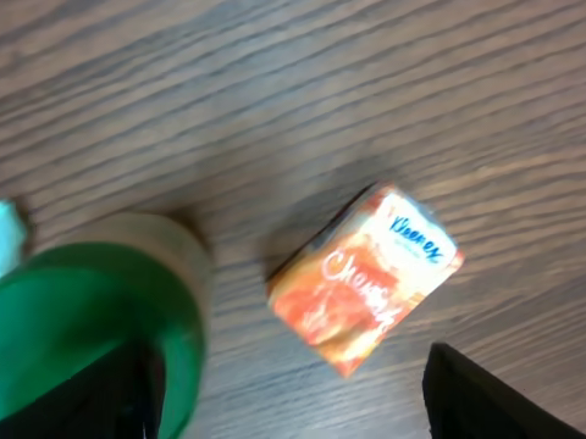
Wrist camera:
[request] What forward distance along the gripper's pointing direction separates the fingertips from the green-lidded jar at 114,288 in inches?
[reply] 0.5 inches
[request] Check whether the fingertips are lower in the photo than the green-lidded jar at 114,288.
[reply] Yes
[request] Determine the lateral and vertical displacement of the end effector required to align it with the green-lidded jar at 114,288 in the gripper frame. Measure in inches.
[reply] Left by 1.7 inches and up by 0.5 inches
